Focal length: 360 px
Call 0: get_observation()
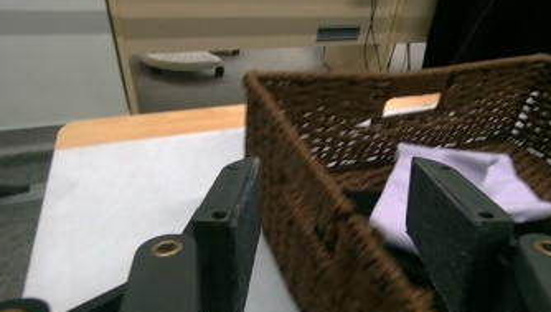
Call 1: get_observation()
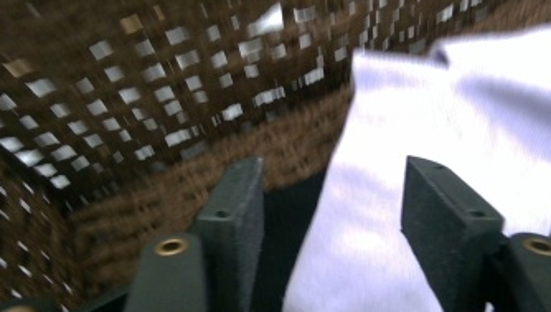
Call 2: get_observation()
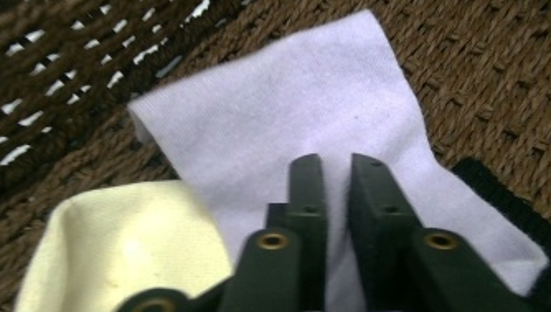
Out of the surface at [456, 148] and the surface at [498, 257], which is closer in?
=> The surface at [498, 257]
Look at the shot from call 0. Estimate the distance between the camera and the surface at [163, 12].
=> Roughly 1.35 meters
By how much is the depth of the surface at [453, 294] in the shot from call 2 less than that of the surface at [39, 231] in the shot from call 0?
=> 0.26 meters
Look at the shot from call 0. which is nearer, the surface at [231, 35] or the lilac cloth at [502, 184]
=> The lilac cloth at [502, 184]
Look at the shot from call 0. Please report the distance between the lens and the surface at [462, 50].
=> Roughly 1.45 meters
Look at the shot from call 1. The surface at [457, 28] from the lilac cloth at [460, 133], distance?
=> Roughly 0.12 meters
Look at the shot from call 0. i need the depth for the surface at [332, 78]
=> Roughly 0.33 meters
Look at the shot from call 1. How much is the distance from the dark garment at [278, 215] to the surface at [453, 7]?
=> Roughly 0.17 meters
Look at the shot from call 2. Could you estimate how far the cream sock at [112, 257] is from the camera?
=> Roughly 0.12 meters
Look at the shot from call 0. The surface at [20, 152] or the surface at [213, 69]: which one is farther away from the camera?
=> The surface at [213, 69]
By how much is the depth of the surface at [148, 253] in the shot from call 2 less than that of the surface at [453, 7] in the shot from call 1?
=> 0.09 meters
